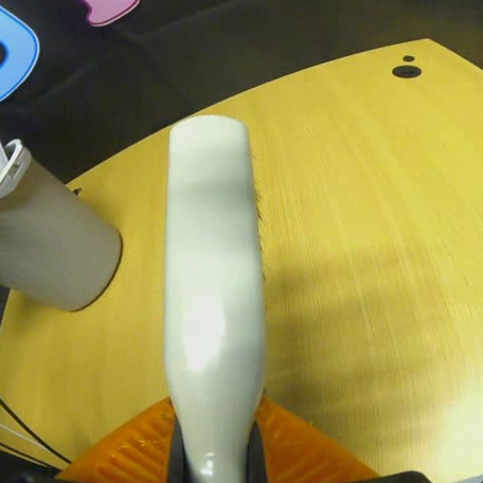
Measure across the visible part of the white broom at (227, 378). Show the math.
Real size ~ 3.0 cm
Edges: (166, 378), (262, 378)
Apparent size = 262 - 166 = 96 px
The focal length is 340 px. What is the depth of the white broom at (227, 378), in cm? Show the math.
Distance from the camera = focal length * real size / apparent size = 340 * 3.0 / 96 = 10.6 cm
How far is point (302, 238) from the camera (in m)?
0.370
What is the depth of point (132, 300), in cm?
47.5
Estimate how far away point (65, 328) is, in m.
0.536
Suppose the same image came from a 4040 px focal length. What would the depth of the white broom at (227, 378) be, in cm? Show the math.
Distance from the camera = focal length * real size / apparent size = 4040 * 3.0 / 96 = 126.2 cm
